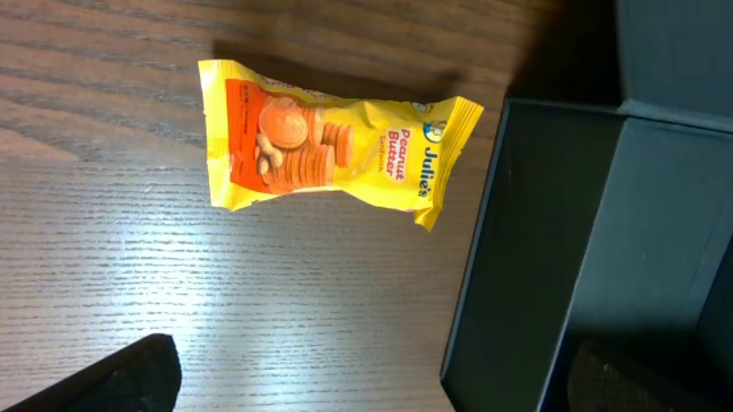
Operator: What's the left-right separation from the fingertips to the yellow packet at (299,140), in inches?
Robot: 1.2 to the left
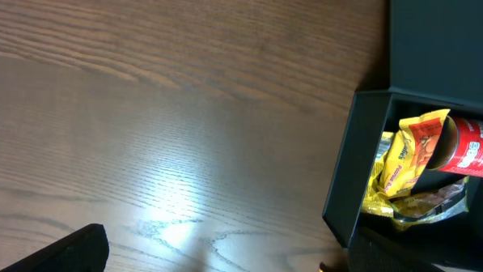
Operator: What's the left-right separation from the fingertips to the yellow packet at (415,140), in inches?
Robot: 8.4 to the right
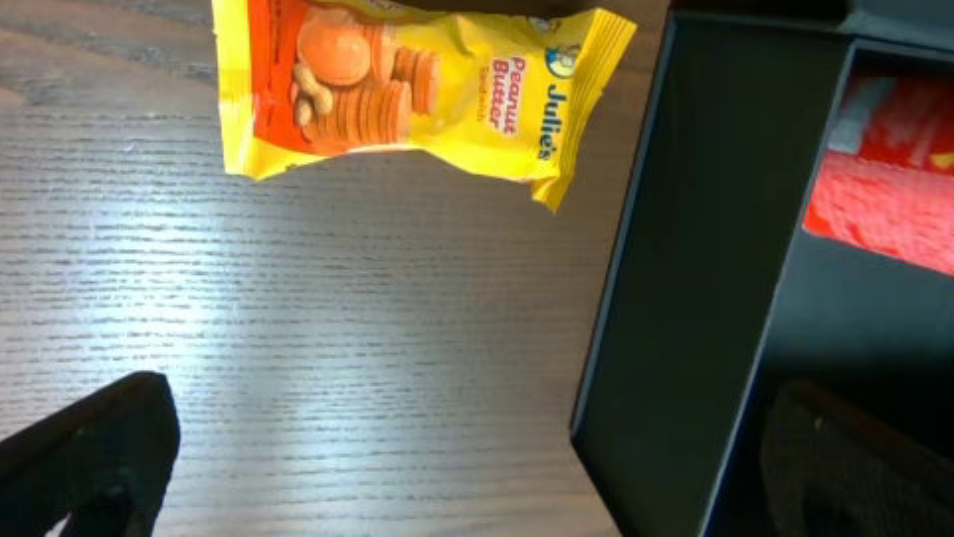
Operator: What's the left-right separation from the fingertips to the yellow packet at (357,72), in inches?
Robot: 1.1 to the left
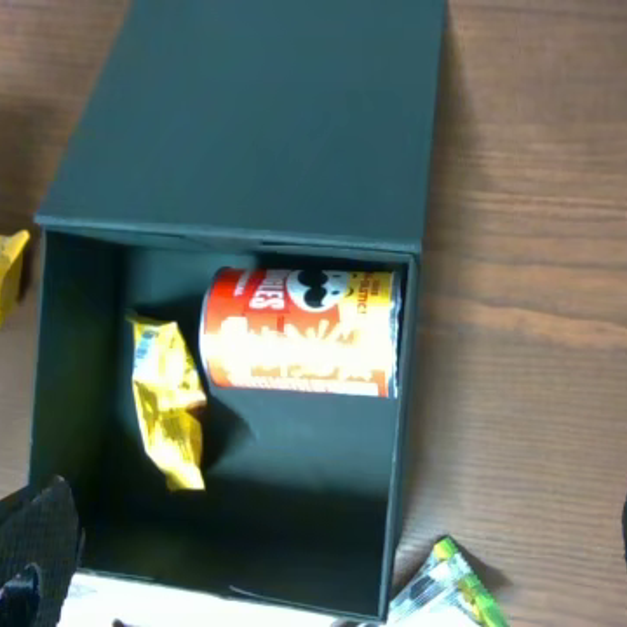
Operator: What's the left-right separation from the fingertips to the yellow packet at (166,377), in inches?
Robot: 4.2 to the left
